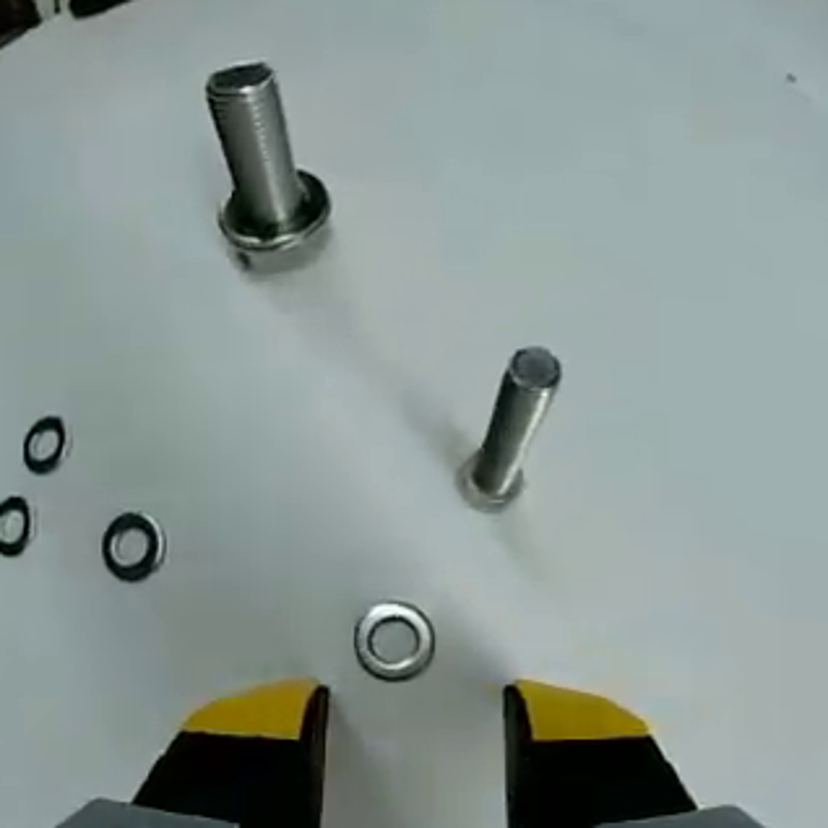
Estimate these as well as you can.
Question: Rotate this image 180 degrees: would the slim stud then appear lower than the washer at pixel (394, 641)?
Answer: yes

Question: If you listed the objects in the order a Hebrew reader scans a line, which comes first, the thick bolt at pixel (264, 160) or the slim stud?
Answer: the slim stud

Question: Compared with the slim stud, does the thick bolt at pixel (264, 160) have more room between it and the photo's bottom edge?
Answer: yes

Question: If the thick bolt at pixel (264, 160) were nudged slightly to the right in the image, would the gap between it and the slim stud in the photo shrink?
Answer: yes

